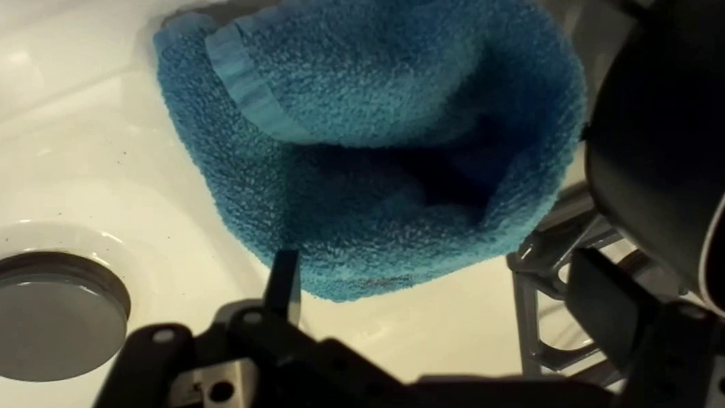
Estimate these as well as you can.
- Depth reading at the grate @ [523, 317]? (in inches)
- The image puts the grate @ [523, 317] at a depth of 16.0 inches.
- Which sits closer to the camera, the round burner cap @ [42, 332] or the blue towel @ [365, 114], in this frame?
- Of the round burner cap @ [42, 332] and the blue towel @ [365, 114], the shallower in depth is the blue towel.
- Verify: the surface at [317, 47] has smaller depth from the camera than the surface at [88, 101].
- Yes.
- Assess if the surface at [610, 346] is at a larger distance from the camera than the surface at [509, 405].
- Yes.
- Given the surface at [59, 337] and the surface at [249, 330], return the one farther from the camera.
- Between the surface at [59, 337] and the surface at [249, 330], the greater distance from the camera belongs to the surface at [59, 337].
